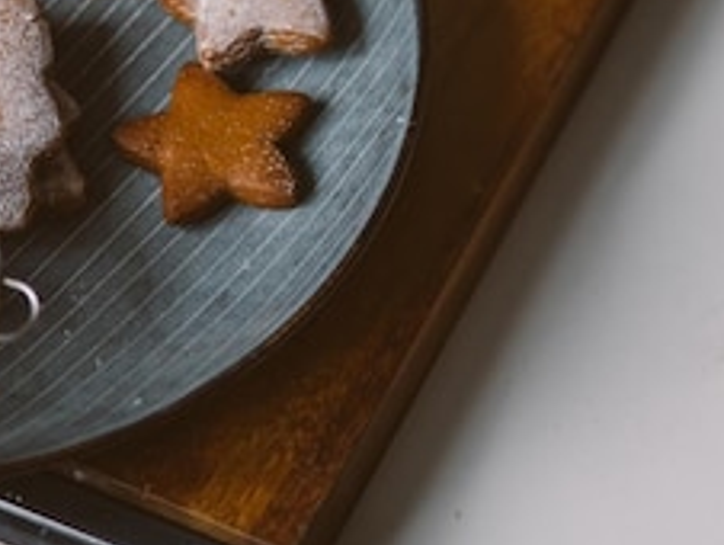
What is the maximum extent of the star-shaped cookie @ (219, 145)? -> 48mm.
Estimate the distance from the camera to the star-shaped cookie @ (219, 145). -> 886mm.
